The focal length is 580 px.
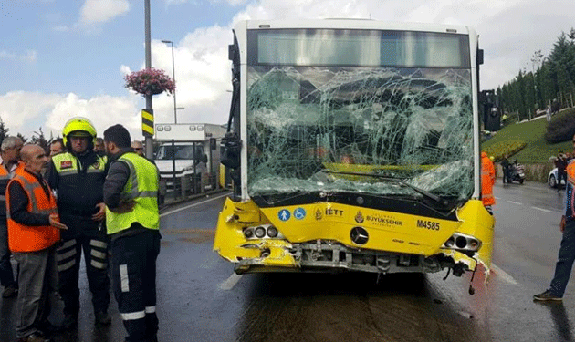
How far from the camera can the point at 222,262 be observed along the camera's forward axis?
352 inches

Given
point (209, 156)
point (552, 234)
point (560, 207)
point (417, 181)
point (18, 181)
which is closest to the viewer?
point (18, 181)

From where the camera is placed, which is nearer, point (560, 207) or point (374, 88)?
point (374, 88)

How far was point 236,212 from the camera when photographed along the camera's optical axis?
20.0 feet

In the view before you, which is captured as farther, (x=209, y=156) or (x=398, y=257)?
(x=209, y=156)

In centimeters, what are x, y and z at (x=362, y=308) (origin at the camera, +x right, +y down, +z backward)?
(81, 148, -622)

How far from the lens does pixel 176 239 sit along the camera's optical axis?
11.5 m

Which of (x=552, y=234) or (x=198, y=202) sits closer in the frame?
(x=552, y=234)

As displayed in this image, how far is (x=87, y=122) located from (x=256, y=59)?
1891 millimetres

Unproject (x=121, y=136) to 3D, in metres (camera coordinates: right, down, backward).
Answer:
(-1.37, -0.29, -4.80)

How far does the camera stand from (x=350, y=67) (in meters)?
6.34

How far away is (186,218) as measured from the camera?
50.6 feet

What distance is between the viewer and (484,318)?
5.86 meters

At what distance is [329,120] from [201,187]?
18.7m

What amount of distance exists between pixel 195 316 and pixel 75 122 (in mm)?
2263

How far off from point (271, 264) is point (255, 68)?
2.10m

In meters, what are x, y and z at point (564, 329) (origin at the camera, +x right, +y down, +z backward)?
(2.61, 1.50, -5.48)

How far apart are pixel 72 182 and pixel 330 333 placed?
280 cm

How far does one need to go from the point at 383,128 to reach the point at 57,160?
130 inches

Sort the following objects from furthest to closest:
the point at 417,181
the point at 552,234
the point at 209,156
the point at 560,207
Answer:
the point at 209,156 > the point at 560,207 > the point at 552,234 > the point at 417,181

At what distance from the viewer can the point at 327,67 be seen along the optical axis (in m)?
6.32

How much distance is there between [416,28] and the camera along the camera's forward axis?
21.2ft

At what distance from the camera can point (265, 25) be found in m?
6.38
